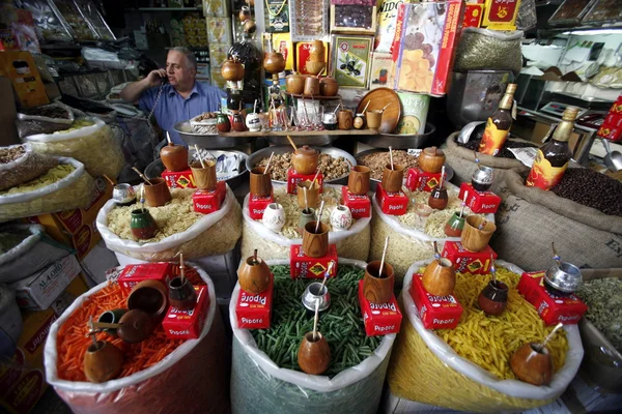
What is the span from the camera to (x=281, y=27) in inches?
92.2

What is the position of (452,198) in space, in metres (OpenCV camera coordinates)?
(0.82, -0.05, 1.67)

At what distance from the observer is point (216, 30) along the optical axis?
4082mm

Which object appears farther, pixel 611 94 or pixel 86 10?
pixel 86 10

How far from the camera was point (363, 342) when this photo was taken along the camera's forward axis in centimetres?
102

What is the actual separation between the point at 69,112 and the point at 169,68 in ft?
3.11

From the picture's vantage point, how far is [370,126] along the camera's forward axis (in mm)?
2049

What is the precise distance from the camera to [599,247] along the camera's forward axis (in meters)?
1.31

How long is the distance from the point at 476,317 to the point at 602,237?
788 millimetres

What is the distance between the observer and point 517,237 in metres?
1.52

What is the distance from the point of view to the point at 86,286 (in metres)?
1.83

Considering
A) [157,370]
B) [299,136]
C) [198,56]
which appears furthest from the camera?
[198,56]

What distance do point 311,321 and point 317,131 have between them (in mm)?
1327

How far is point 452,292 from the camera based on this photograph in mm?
1074

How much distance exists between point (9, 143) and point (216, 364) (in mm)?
1861

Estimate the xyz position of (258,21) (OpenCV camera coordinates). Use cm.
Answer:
(-45, -161, 249)

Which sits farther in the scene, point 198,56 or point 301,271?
point 198,56

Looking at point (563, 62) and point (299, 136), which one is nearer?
point (299, 136)

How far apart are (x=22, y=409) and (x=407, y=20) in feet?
10.1

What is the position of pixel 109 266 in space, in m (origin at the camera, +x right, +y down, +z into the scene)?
(-1.44, 0.43, 2.06)

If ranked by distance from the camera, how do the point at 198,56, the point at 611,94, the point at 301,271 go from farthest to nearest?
the point at 198,56, the point at 611,94, the point at 301,271

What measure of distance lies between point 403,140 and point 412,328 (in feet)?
4.65

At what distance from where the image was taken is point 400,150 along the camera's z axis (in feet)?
7.11
